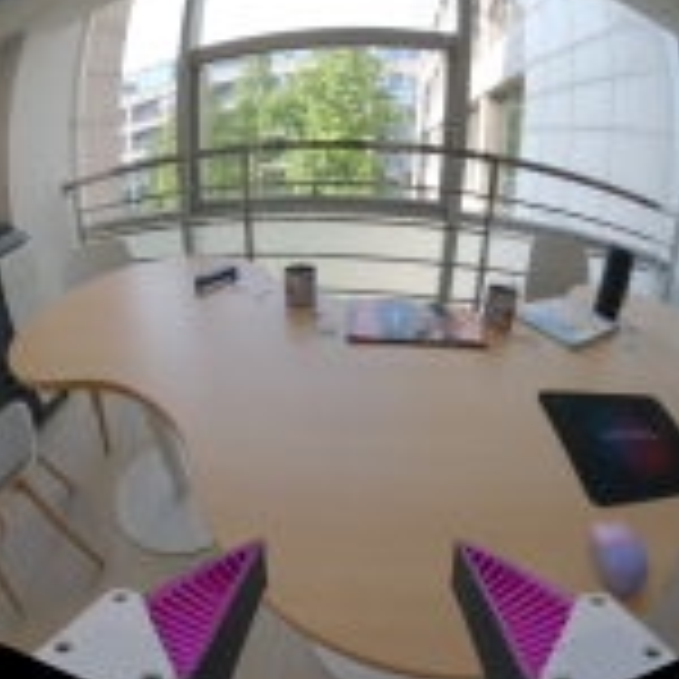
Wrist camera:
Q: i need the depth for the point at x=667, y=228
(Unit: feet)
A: Maybe 6 feet.
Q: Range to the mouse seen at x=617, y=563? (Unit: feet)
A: It's roughly 1 foot from the lens.
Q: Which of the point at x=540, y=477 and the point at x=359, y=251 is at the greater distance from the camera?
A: The point at x=359, y=251 is further.
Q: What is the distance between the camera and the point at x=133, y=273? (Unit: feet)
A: Looks like 4 feet.
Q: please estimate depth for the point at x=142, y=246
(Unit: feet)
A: Close to 8 feet.
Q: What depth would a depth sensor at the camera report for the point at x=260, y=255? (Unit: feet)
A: Somewhere near 7 feet.
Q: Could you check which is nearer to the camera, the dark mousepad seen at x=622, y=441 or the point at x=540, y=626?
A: That would be the point at x=540, y=626.
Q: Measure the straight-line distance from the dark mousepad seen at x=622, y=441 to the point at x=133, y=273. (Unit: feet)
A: Straight line: 5 feet.
